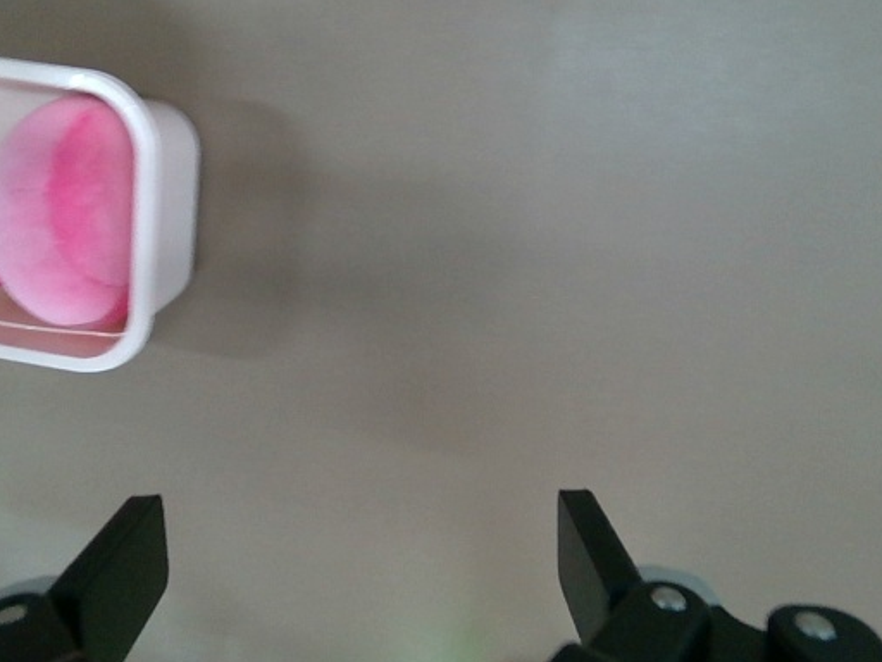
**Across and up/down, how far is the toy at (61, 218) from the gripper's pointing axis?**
0.252 m to the left, 0.052 m up

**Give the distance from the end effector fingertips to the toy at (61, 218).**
About 0.440 m

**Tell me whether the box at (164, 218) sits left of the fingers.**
Yes

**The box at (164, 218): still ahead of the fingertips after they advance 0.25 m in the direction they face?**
Yes

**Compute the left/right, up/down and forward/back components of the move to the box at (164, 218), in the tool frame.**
0.182 m to the left, 0.051 m up, 0.385 m forward

